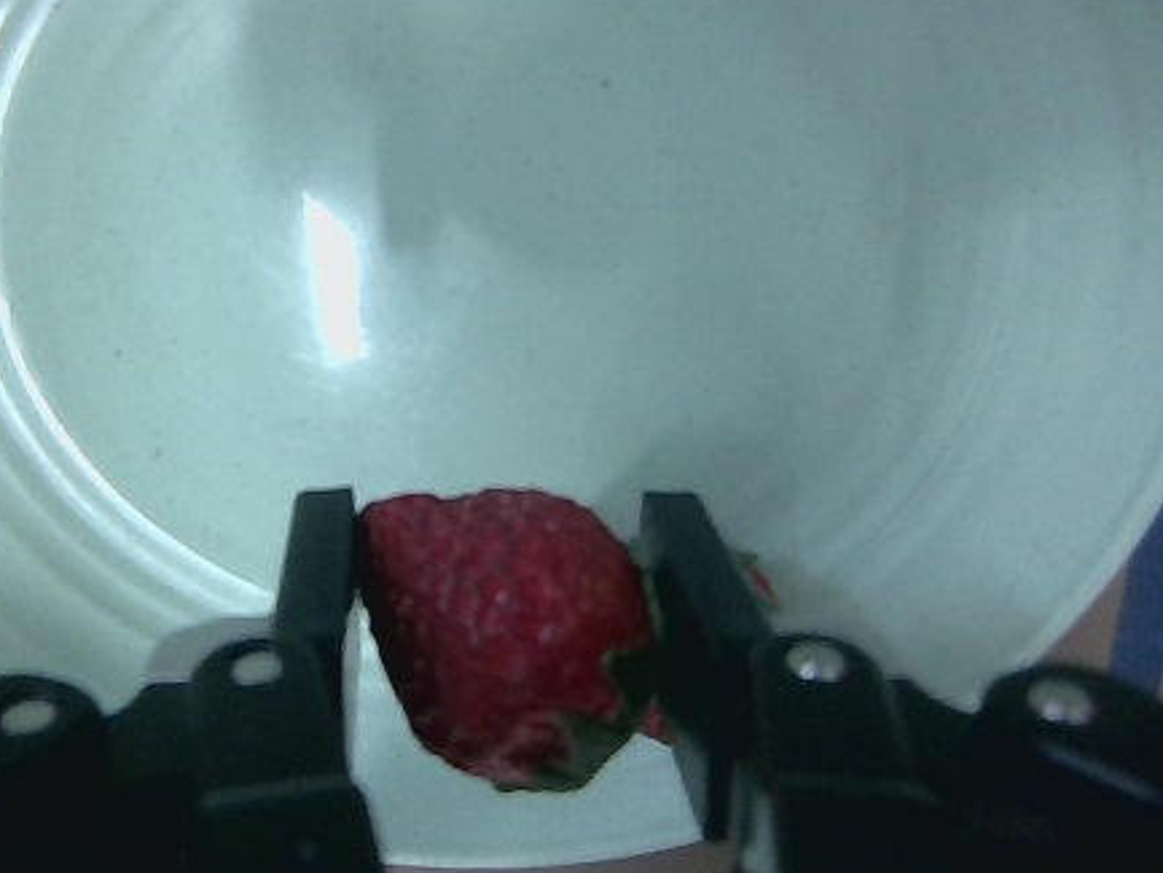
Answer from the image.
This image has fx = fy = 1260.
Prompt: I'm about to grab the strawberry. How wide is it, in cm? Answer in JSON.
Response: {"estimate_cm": 3.0}

